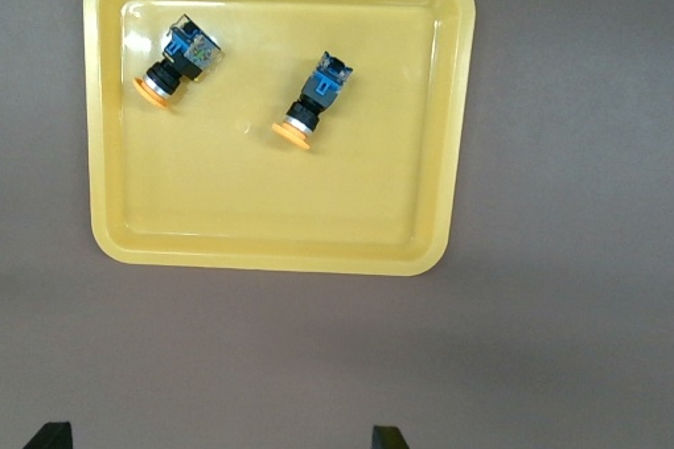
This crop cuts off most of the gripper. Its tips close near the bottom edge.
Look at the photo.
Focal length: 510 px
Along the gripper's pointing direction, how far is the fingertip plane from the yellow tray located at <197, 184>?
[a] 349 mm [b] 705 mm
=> [a] 349 mm
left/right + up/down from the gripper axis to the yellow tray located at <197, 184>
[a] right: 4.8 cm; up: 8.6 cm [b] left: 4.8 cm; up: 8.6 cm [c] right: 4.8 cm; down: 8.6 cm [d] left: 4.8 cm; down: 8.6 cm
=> [b] left: 4.8 cm; up: 8.6 cm
